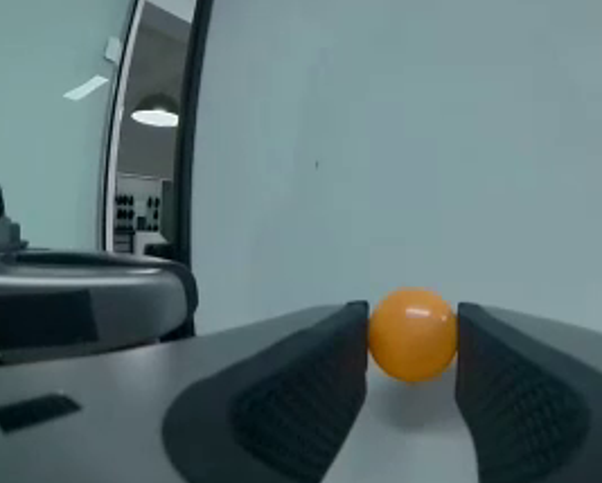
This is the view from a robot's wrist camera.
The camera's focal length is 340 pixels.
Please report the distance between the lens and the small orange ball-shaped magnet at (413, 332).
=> 10.5cm, roughly.
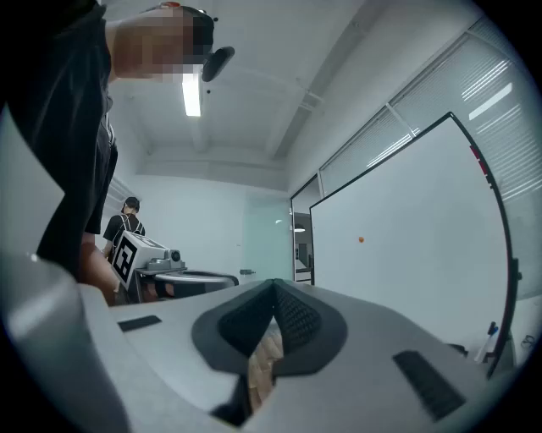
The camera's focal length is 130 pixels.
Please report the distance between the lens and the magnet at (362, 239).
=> 65.1cm, roughly.
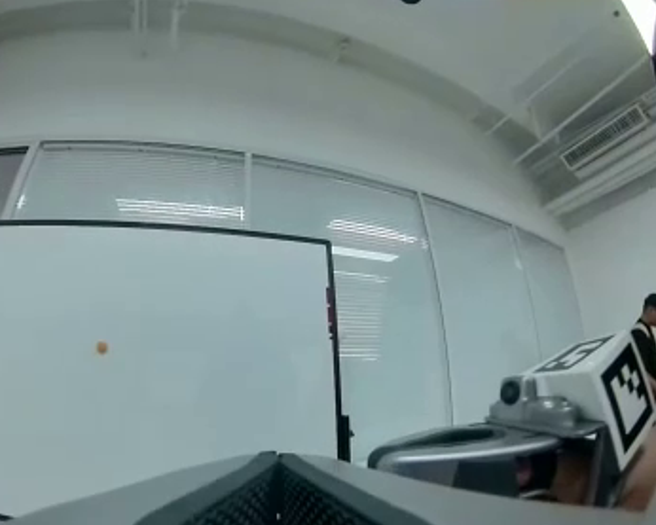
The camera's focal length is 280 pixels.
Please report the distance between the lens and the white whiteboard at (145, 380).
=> 60.7cm, roughly.
